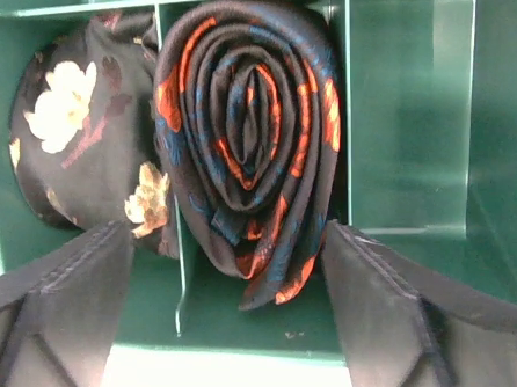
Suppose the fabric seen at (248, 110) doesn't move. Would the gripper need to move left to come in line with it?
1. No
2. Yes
1
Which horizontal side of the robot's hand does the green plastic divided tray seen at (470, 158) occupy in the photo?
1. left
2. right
2
